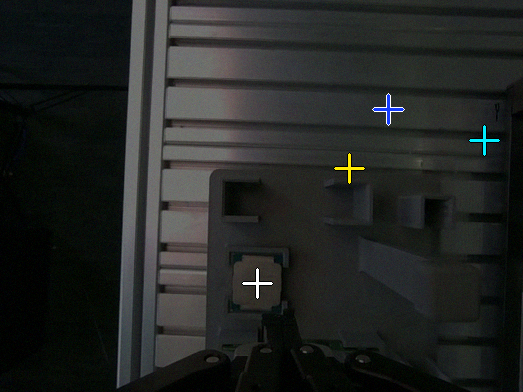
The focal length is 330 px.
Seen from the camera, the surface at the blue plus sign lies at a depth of 312 millimeters.
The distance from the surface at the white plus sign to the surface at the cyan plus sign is 258 millimeters.
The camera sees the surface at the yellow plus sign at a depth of 313 millimeters.
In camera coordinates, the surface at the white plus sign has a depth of 289 millimeters.
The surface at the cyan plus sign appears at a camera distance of 311 millimeters.
